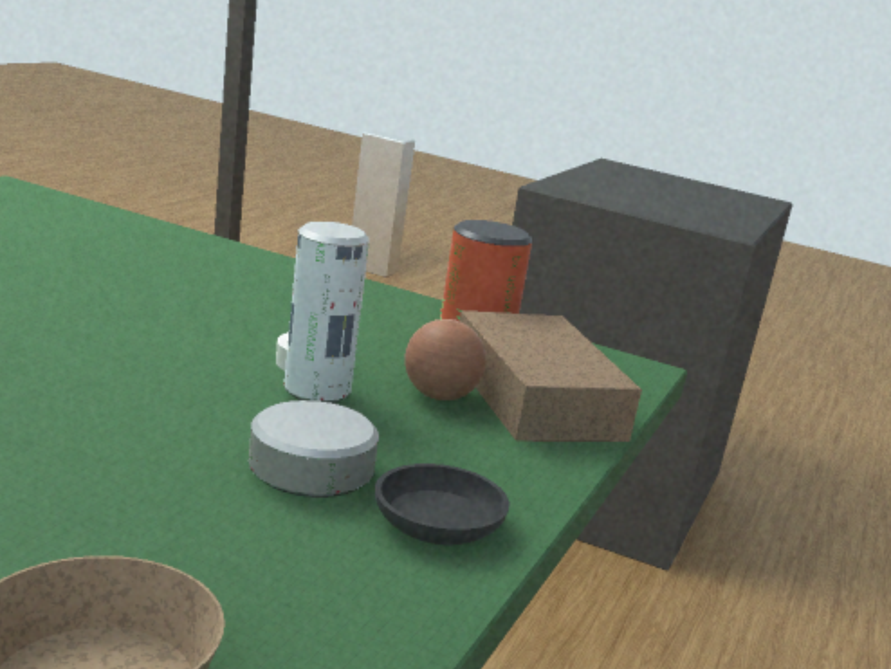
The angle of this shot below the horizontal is 19 degrees.
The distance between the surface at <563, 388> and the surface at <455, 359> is 9.0 centimeters.
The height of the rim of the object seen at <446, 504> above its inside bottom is 1.5 centimeters.
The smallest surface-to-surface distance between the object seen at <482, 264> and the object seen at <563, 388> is 1.6 centimeters.
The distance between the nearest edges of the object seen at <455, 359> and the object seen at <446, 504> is 13.3 centimeters.
